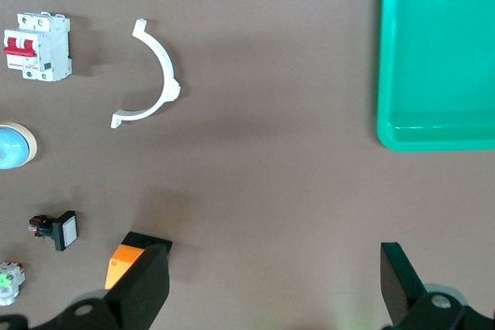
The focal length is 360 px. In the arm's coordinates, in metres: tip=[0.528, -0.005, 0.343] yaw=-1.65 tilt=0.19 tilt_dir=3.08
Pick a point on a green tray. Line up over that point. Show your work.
Green tray: pixel (487, 60)
Where the gripper would land: (287, 84)
Error right in the image ≈ 0.276 m
Error up in the image ≈ 0.032 m
Image right, in the arm's axes = (cos(yaw), sin(yaw)) = (cos(-1.65), sin(-1.65)) = (-0.079, -0.997)
Image up, in the arm's axes = (-sin(yaw), cos(yaw)) = (0.997, -0.079)
Move = error right × image right + error up × image up = 0.276 × (-0.079, -0.997) + 0.032 × (0.997, -0.079) = (0.010, -0.278) m
New position = tip + move = (0.528, -0.005) + (0.010, -0.278) = (0.538, -0.283) m
Distance to move = √(0.010² + (-0.278)²) = 0.278 m
Lined up before the move (within 0.02 m)? 0.278 ≥ 0.02, so no
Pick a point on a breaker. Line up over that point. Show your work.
Breaker: pixel (37, 47)
Where the gripper would land: (287, 84)
Error right in the image ≈ -0.284 m
Error up in the image ≈ 0.063 m
Image right, in the arm's axes = (cos(yaw), sin(yaw)) = (cos(-1.65), sin(-1.65)) = (-0.079, -0.997)
Image up, in the arm's axes = (-sin(yaw), cos(yaw)) = (0.997, -0.079)
Move = error right × image right + error up × image up = -0.284 × (-0.079, -0.997) + 0.063 × (0.997, -0.079) = (0.085, 0.278) m
New position = tip + move = (0.528, -0.005) + (0.085, 0.278) = (0.613, 0.273) m
Distance to move = √(0.085² + 0.278²) = 0.291 m
Lined up before the move (within 0.02 m)? 0.291 ≥ 0.02, so no
